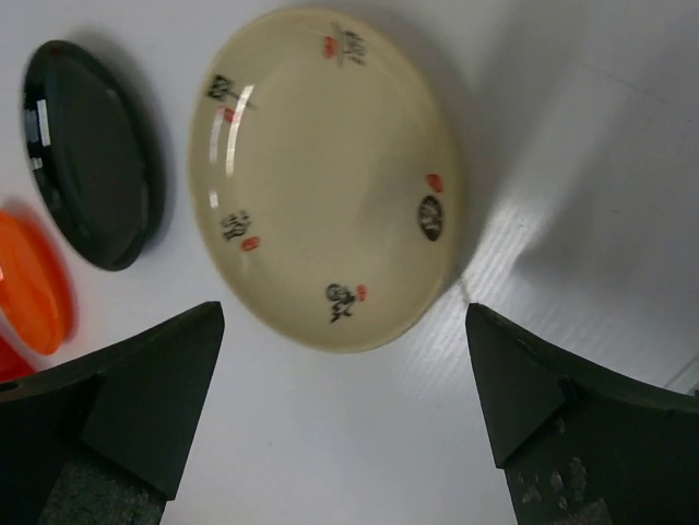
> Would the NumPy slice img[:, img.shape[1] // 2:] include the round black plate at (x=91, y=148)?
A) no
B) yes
A
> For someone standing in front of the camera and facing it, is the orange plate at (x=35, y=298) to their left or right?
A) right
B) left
A
